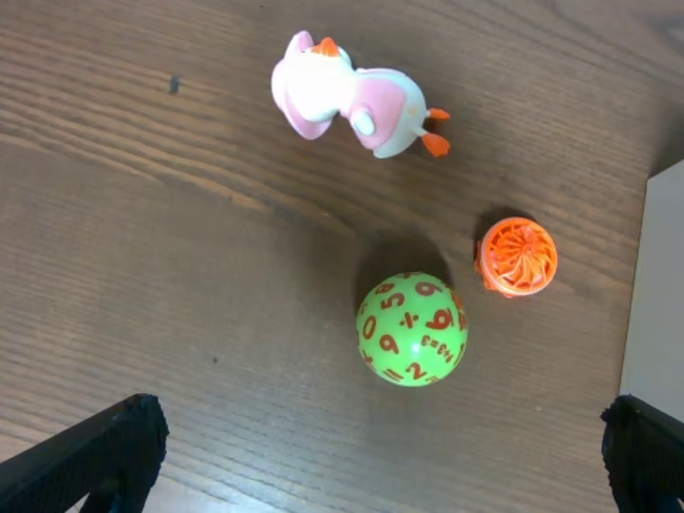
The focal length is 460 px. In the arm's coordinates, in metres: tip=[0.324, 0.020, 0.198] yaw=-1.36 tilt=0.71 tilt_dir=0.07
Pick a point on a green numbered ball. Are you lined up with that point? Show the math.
Green numbered ball: at (412, 325)
Where the gripper would land if lowered vertically: (333, 388)
Error right in the image ≈ 0.038 m
Error up in the image ≈ 0.035 m
Image right, in the arm's axes = (cos(yaw), sin(yaw)) = (cos(-1.36), sin(-1.36)) = (0.209, -0.978)
Image up, in the arm's axes = (-sin(yaw), cos(yaw)) = (0.978, 0.209)
Move = error right × image right + error up × image up = 0.038 × (0.209, -0.978) + 0.035 × (0.978, 0.209) = (0.042, -0.030) m
New position = tip + move = (0.324, 0.020) + (0.042, -0.030) = (0.366, -0.010) m
Length of the move = √(0.042² + (-0.030)²) = 0.052 m
Lined up (within 0.02 m)? 0.052 ≥ 0.02, so no
